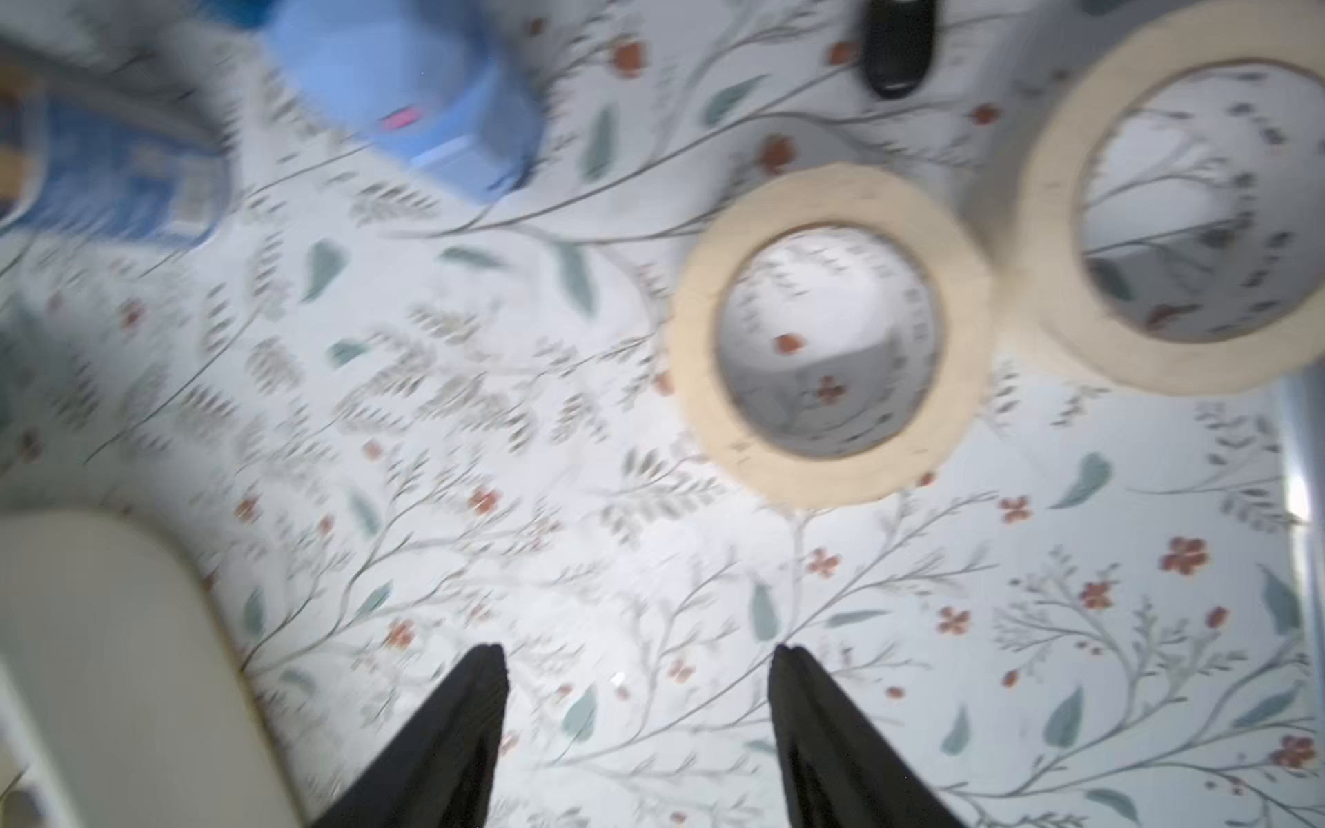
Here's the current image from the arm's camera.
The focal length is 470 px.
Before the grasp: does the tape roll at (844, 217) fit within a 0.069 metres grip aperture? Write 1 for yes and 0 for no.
0
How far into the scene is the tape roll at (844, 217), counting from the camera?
The depth is 0.162 metres.
